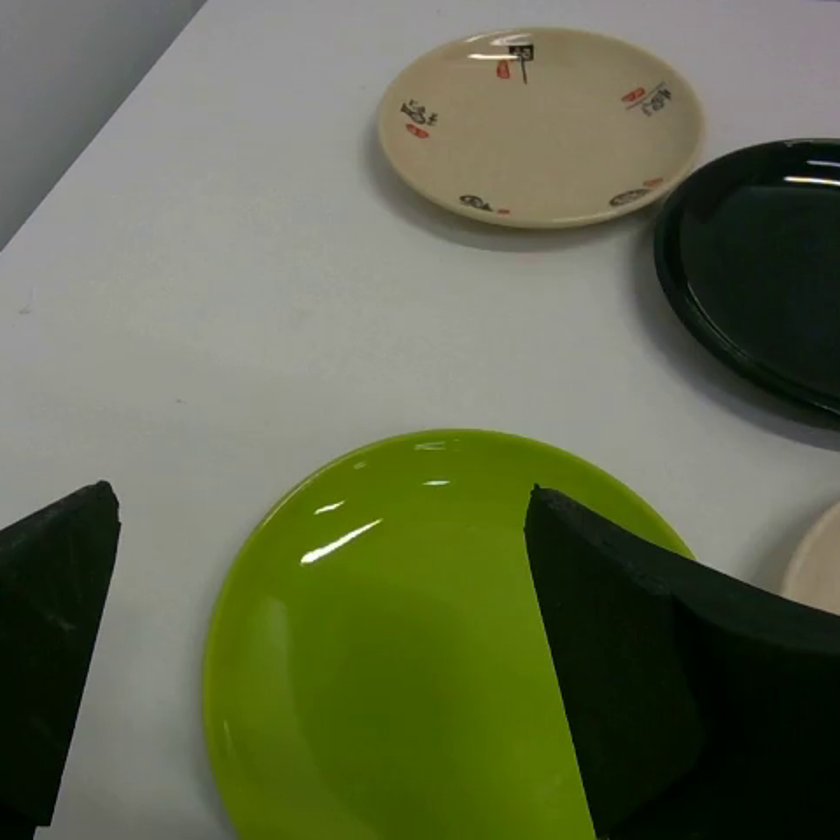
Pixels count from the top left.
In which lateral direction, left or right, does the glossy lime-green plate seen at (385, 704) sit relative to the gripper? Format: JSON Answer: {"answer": "right"}
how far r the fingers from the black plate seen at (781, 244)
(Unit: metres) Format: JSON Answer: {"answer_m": 0.245}
